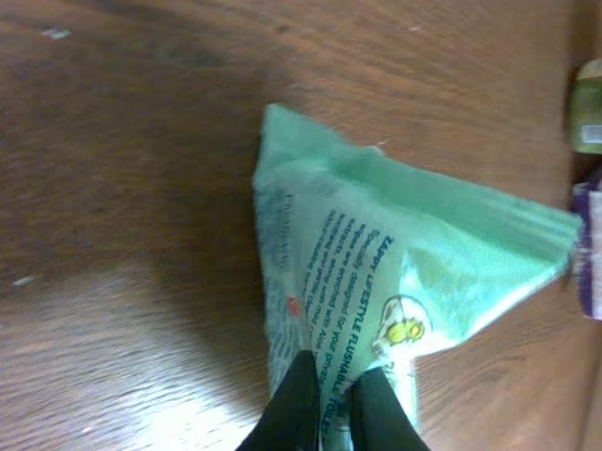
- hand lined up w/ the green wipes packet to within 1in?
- no
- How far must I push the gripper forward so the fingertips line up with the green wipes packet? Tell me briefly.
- Along the tool axis, the green wipes packet sits beyond the tool tip by 0.5in.
